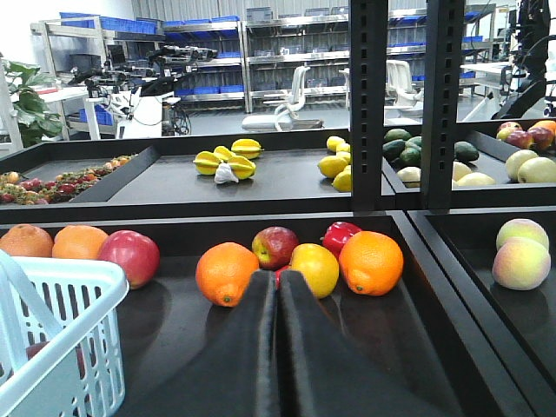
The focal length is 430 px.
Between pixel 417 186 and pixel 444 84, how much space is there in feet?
0.98

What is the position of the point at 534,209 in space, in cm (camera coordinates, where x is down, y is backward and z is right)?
(2.8, -74.0, 43.5)

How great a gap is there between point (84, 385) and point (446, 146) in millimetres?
634

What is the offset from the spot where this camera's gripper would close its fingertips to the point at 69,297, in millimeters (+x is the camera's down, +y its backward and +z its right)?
(81, -339, -224)

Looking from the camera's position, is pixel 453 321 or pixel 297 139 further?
pixel 297 139

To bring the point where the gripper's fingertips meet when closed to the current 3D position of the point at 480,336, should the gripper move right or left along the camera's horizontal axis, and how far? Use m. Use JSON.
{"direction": "right", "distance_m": 0.206}

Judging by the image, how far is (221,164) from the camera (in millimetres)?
1224

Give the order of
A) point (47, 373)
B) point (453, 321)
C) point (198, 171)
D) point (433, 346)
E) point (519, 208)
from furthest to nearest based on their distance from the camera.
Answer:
point (198, 171)
point (519, 208)
point (433, 346)
point (453, 321)
point (47, 373)

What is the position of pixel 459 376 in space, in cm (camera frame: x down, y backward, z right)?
(18.9, -44.5, 18.5)

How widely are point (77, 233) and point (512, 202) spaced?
81.1cm

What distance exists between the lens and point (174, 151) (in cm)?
157.4

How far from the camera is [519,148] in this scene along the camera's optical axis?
4.146 ft

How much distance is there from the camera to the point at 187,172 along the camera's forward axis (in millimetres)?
1359

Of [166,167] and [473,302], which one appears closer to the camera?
[473,302]

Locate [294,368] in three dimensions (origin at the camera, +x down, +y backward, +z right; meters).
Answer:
(0.030, -0.074, 0.003)

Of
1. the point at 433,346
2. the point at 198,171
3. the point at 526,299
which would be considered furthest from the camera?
the point at 198,171

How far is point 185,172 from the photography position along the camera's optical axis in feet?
4.46

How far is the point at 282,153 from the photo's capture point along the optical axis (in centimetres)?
151.1

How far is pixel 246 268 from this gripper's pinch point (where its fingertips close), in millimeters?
501

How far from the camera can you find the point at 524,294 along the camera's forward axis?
620 mm

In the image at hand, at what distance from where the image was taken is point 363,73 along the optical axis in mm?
714

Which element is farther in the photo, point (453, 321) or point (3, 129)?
point (3, 129)

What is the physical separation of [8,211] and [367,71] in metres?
0.78

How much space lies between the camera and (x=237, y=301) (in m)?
0.61

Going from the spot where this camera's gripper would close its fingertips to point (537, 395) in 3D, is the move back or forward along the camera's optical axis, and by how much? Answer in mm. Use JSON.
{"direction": "forward", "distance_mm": 246}

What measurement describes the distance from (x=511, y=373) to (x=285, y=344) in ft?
1.28

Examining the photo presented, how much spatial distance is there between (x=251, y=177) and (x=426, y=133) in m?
0.60
